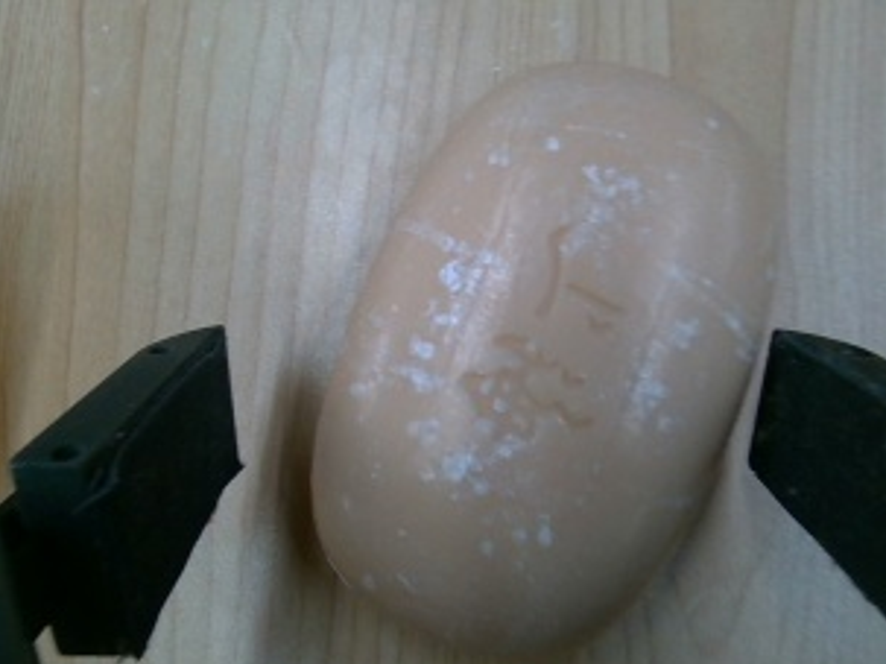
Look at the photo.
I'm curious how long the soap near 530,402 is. ~89 mm
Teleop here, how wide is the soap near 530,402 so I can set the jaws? ~56 mm
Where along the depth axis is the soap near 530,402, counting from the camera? ~85 mm
